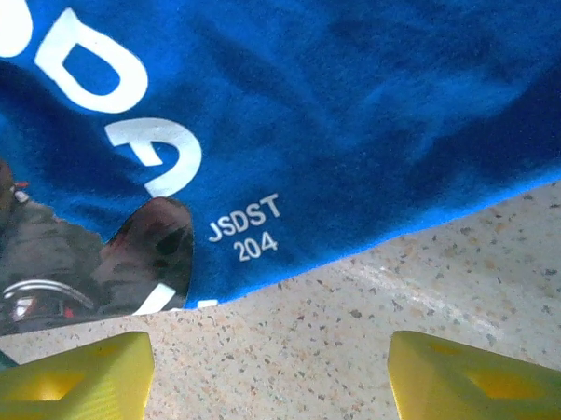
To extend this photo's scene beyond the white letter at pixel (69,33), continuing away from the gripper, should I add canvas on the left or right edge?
left
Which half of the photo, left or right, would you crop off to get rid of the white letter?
left
